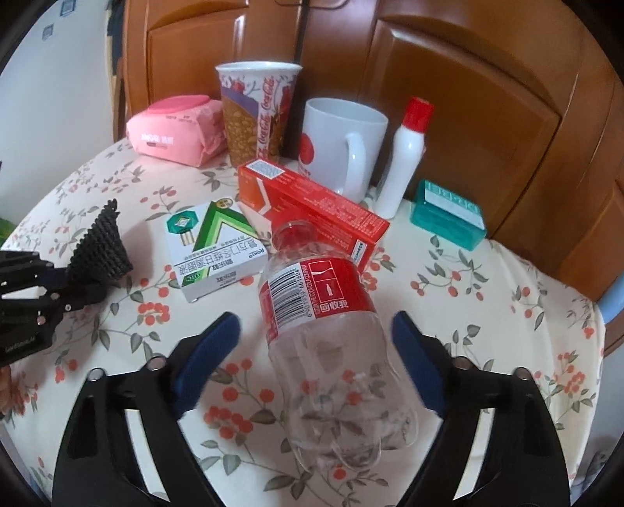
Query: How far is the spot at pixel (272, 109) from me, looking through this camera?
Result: The depth is 7.9 inches.
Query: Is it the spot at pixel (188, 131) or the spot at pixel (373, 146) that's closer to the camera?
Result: The spot at pixel (373, 146) is the nearer one.
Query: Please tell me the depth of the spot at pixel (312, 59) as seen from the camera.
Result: The depth is 7.9 inches.
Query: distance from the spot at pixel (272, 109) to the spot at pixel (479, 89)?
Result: roughly 8.7 inches
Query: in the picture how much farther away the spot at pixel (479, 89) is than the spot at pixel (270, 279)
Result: 1.5 inches.
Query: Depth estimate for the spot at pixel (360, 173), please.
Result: That's 6.9 inches.
